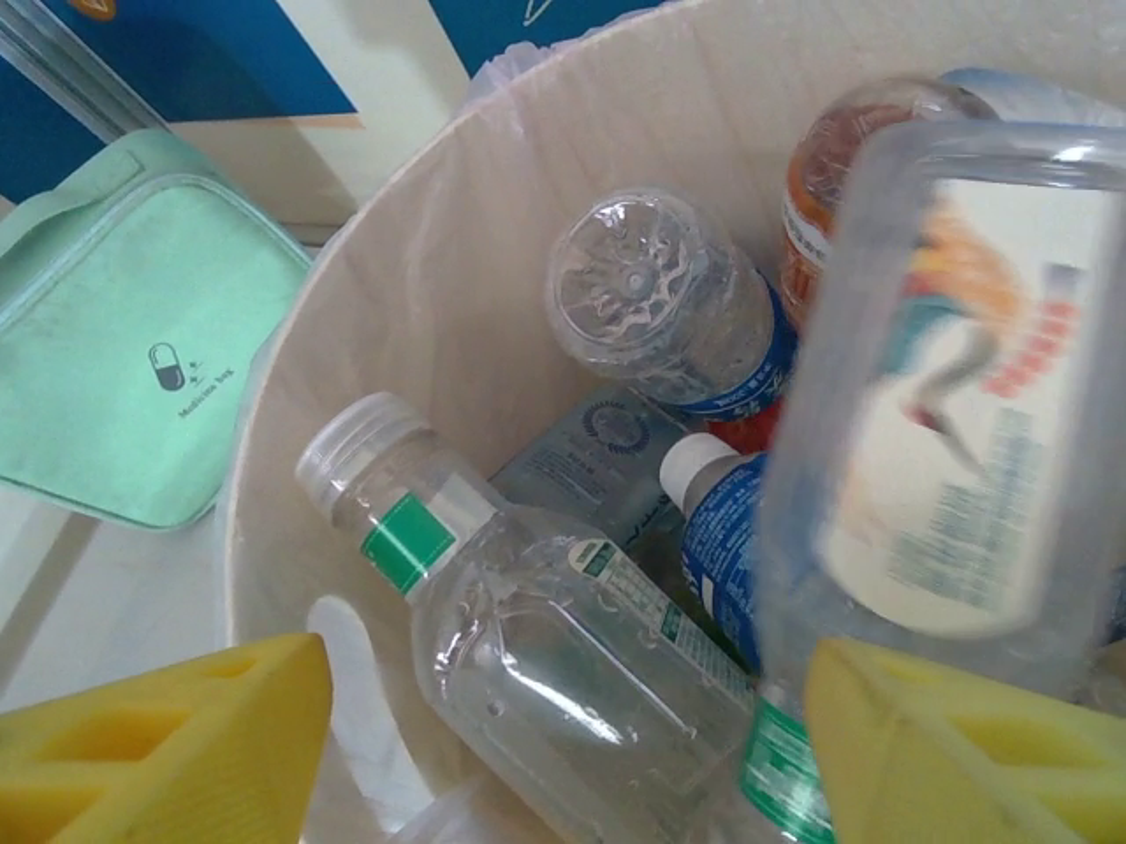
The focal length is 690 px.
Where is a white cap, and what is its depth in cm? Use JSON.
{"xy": [697, 449], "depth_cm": 25.6}
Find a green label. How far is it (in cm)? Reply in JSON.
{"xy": [409, 540], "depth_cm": 18.6}
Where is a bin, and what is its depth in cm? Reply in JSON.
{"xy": [690, 97], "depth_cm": 22.5}
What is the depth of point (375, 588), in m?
0.224
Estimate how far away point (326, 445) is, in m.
0.196
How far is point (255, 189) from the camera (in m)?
0.721
